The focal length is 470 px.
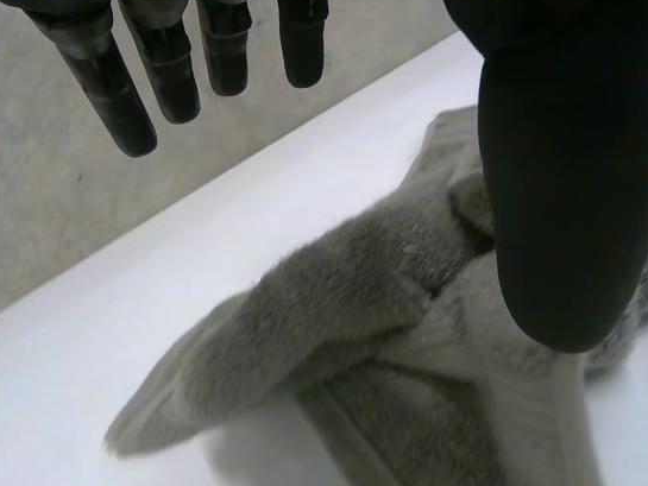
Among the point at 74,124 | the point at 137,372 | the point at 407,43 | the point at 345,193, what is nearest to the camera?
the point at 137,372

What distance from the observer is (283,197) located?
0.526 metres

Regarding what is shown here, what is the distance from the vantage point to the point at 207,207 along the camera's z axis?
62.1 cm

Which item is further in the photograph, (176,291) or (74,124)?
(74,124)

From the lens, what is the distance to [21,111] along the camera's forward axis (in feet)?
1.963

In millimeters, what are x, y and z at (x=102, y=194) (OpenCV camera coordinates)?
(-318, -70, 667)

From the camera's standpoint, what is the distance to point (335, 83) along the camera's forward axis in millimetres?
796

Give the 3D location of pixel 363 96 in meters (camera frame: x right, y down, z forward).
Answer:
(0.064, -0.238, 0.765)

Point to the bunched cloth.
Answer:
(329,309)

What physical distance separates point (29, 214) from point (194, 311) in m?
0.386

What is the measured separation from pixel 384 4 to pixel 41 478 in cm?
81.1

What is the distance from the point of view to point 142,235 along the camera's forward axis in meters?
0.642

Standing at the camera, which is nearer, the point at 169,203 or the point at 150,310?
the point at 150,310

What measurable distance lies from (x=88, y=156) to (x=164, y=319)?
0.356 meters

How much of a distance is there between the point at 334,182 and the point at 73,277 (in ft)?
1.274

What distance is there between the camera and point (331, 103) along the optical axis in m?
0.800

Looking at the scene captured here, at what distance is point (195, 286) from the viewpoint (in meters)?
0.434

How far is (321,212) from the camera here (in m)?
0.450
